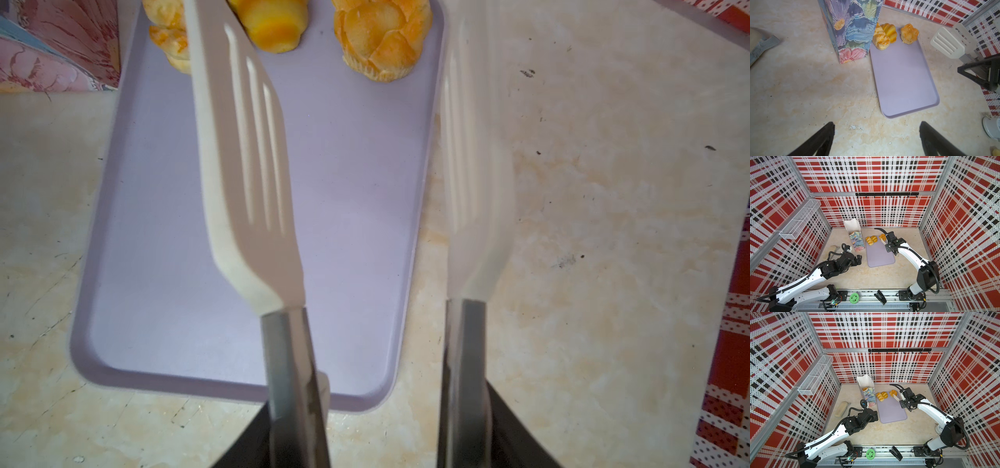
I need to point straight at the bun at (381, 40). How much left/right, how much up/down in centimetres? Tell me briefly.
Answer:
0.4 cm right and 12.0 cm up to line up with the bun at (381, 40).
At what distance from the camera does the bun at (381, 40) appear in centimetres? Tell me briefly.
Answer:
Somewhere near 21.5 cm.
